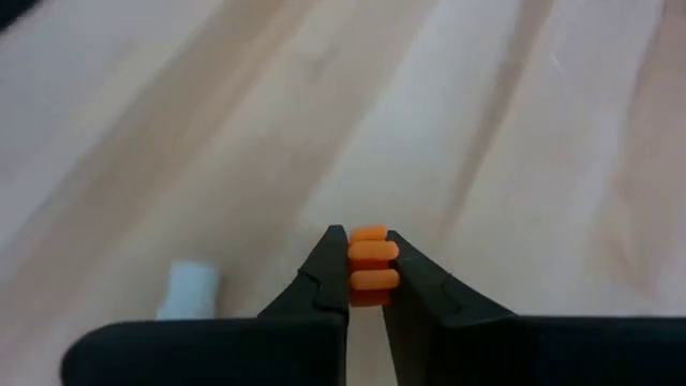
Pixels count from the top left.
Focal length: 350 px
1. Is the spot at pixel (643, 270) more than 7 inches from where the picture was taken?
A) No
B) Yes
A
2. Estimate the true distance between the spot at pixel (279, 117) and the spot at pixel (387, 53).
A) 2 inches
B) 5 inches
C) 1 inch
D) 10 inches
A
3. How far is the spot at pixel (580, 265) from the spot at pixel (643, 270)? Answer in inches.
1 inch.
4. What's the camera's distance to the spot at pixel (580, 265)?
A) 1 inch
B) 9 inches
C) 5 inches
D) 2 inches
C
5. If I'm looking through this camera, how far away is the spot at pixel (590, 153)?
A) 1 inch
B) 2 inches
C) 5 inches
C
